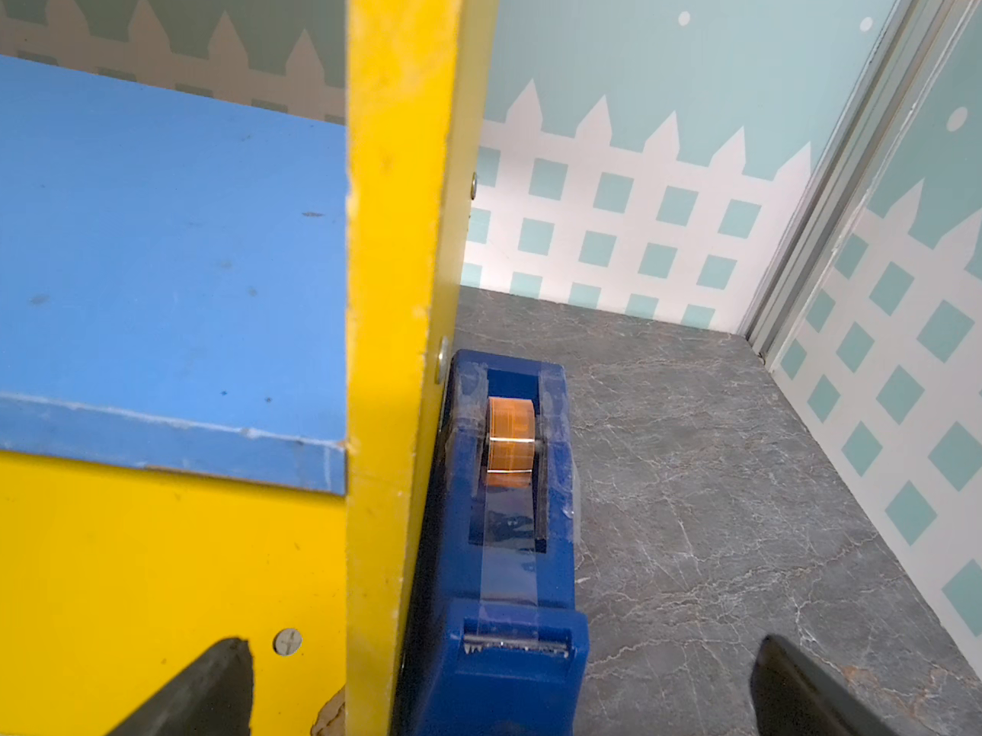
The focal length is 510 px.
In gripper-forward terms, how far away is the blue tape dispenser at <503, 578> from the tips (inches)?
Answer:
2.8 in.
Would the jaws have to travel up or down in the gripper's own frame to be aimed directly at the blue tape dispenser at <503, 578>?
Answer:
Down.
